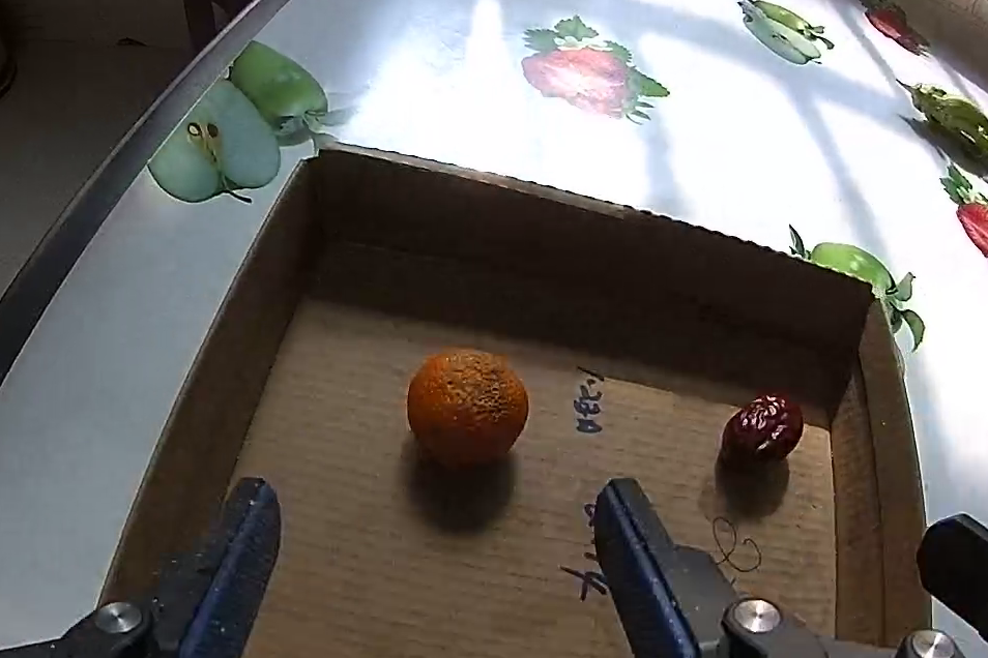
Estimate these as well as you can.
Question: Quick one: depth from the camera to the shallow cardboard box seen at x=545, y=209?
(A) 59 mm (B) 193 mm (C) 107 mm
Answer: (B) 193 mm

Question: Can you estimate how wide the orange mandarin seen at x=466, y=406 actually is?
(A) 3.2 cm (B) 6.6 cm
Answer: (A) 3.2 cm

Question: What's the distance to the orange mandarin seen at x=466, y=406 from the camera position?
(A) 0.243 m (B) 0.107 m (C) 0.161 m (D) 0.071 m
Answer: (C) 0.161 m

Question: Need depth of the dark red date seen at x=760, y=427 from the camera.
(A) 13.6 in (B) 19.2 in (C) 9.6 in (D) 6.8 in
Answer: (D) 6.8 in

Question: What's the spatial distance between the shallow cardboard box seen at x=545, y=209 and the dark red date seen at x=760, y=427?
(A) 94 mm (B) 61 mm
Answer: (A) 94 mm

